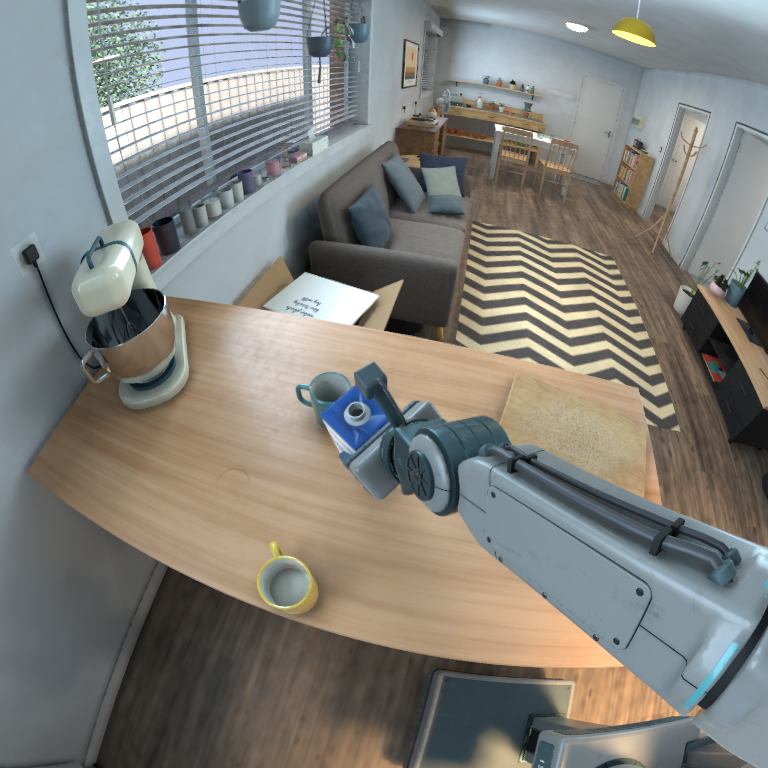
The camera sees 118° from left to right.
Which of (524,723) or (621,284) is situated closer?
(524,723)

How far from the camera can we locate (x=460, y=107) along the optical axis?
5036 millimetres

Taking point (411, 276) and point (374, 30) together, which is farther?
point (374, 30)

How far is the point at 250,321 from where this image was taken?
95.6 cm

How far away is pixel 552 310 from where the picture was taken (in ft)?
8.368

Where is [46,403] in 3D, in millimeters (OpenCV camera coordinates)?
(-870, 50, 681)

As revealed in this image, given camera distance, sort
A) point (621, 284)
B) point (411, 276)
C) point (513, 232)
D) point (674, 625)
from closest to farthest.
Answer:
1. point (674, 625)
2. point (411, 276)
3. point (621, 284)
4. point (513, 232)

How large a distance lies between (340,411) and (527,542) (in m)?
0.306

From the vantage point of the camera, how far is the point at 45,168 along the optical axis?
1.631 feet

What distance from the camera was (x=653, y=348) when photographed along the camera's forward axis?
2.352 metres

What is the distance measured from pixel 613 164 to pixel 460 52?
3540mm

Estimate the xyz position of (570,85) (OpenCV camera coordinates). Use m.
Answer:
(3.316, -5.308, 4.525)

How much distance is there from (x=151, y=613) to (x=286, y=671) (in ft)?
2.044

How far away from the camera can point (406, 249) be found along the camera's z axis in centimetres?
213.2

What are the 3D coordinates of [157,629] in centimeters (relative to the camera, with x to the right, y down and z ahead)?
(-93.1, 100.9, 109.7)

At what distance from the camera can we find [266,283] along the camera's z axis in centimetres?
164.5

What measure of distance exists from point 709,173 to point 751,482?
3.563m

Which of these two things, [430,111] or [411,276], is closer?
[411,276]

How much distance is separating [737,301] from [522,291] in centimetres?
200.0

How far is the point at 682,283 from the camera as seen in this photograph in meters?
3.185

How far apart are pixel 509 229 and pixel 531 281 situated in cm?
100.6

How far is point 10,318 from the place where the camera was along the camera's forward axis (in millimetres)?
532

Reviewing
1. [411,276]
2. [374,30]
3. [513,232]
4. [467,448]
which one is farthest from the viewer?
[513,232]
